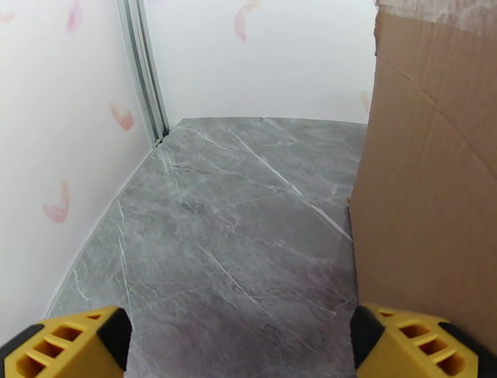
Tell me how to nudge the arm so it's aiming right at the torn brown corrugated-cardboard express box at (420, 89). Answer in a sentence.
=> The move is 9.0 cm right and 8.6 cm up.
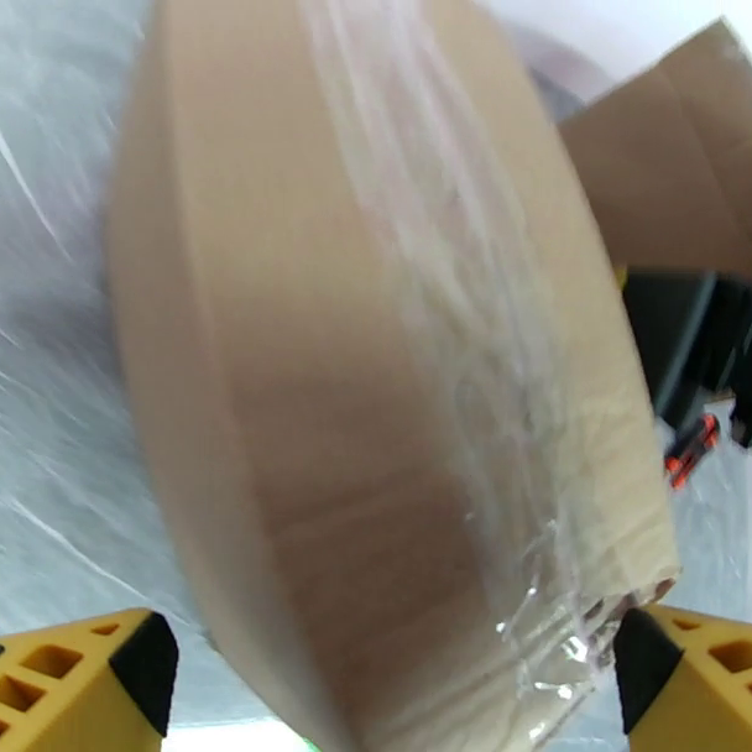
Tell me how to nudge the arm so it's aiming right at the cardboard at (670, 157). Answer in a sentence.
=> The move is 16.8 cm right and 8.8 cm up.
